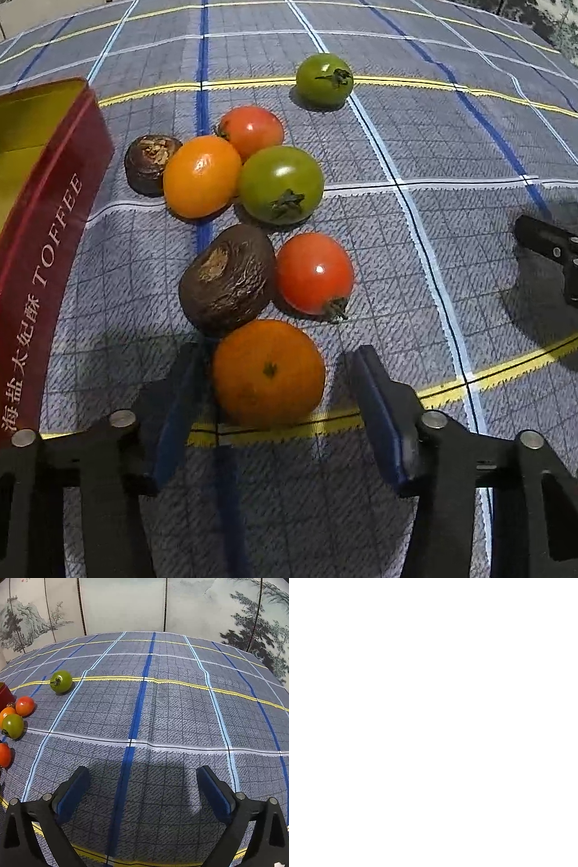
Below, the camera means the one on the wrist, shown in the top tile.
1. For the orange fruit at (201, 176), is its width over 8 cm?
no
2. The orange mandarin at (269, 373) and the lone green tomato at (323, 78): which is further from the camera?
The lone green tomato, it's more distant.
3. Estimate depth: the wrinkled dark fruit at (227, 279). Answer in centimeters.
It's about 11.6 cm away.
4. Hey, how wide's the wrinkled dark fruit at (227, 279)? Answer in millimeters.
I'd put it at 41 mm.
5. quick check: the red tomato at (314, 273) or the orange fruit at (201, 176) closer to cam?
The red tomato is nearer.
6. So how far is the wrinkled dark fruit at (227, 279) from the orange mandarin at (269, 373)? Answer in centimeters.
About 3.5 cm apart.
